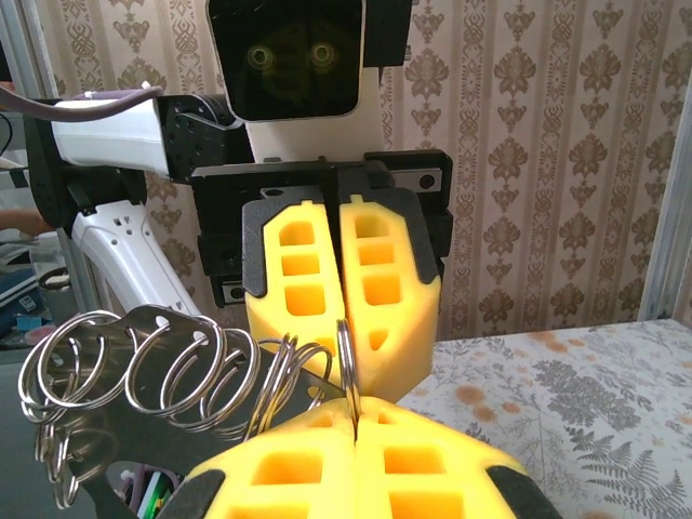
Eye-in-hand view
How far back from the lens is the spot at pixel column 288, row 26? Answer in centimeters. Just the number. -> 12
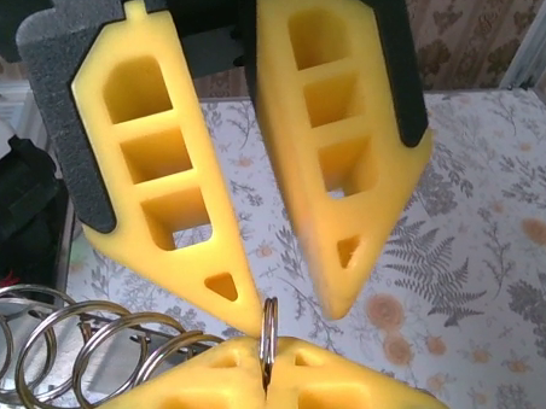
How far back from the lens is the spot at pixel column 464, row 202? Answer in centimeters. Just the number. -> 60
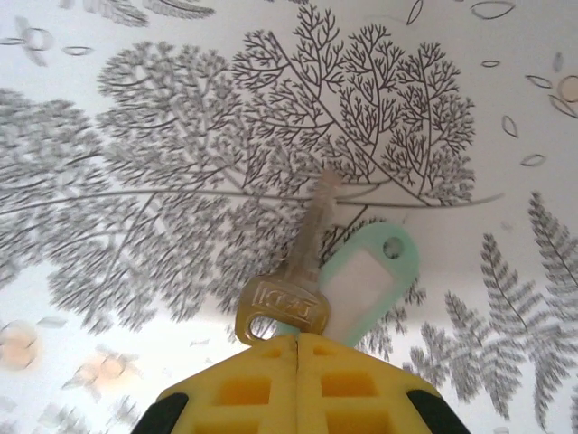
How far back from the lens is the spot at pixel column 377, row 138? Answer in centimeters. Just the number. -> 10
